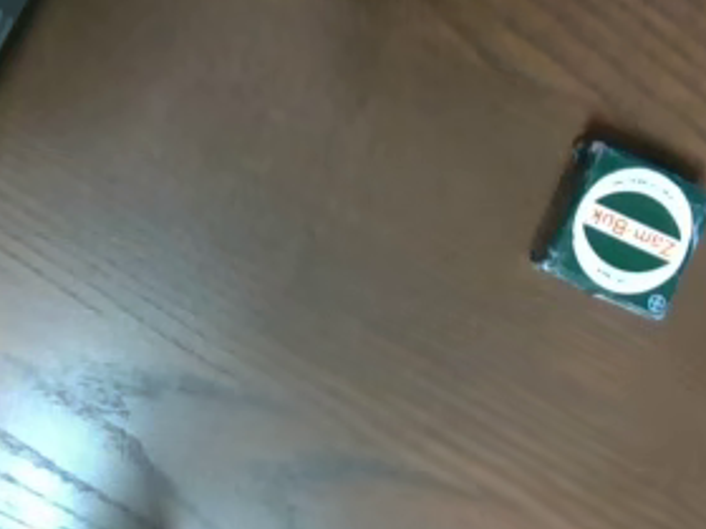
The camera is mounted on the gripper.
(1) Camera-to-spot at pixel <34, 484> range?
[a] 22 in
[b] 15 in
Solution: b
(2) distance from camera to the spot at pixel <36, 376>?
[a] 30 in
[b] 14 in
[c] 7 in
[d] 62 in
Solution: b
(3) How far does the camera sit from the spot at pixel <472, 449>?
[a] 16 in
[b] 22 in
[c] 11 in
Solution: a
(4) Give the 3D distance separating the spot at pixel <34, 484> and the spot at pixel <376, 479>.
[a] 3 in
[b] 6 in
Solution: b
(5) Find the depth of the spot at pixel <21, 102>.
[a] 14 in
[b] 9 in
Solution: a
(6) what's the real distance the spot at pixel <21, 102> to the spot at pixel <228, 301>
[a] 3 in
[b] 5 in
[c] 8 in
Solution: b
